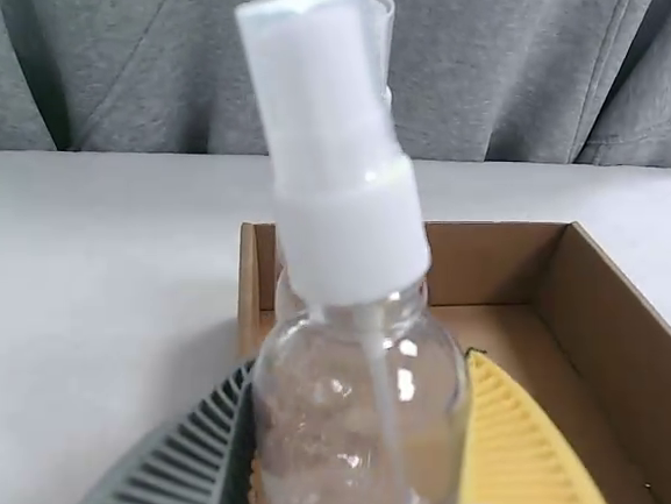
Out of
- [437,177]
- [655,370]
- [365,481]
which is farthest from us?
[437,177]

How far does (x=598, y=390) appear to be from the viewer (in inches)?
10.11

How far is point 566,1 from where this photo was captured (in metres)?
0.375

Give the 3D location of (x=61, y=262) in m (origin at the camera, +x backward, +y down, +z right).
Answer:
(-0.303, 0.006, -0.160)

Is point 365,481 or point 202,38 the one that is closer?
point 365,481

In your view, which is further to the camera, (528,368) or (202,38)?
(202,38)

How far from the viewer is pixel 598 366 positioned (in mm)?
257

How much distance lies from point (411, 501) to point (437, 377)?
2.2 cm

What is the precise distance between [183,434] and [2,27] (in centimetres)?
37.7

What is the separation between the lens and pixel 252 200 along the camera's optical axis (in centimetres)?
36.6

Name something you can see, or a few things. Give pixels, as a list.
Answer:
- clear bottle (354, 416)

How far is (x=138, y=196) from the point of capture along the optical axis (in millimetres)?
359

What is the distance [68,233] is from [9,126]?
14.4 cm

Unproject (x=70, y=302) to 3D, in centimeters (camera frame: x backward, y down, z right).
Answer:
(-27.9, 2.7, -14.2)

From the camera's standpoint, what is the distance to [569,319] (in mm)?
279

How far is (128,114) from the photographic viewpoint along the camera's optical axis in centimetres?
41.2

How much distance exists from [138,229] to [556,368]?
0.256 metres

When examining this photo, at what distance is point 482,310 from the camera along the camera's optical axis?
30.8cm
